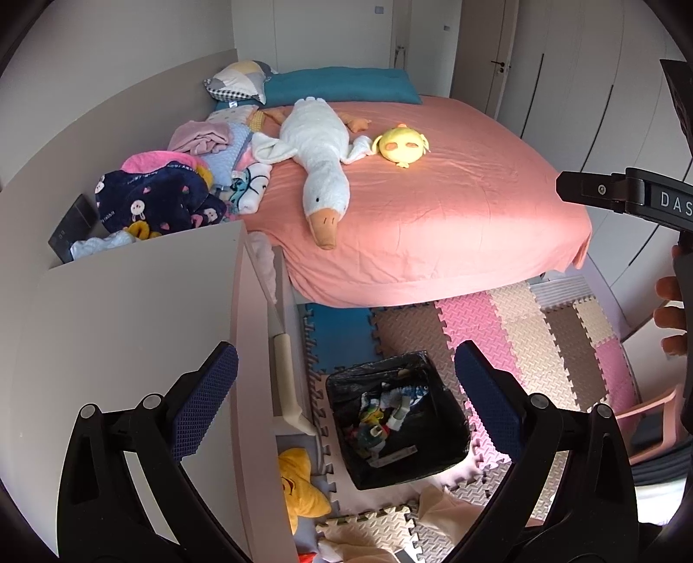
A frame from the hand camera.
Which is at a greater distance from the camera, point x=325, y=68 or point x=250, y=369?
point x=325, y=68
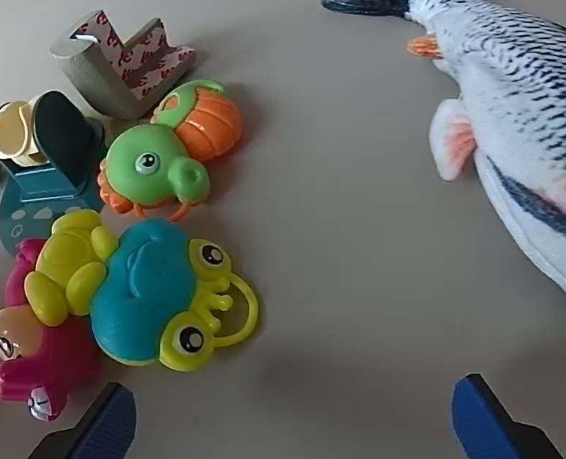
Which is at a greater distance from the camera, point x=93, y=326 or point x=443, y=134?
point x=443, y=134
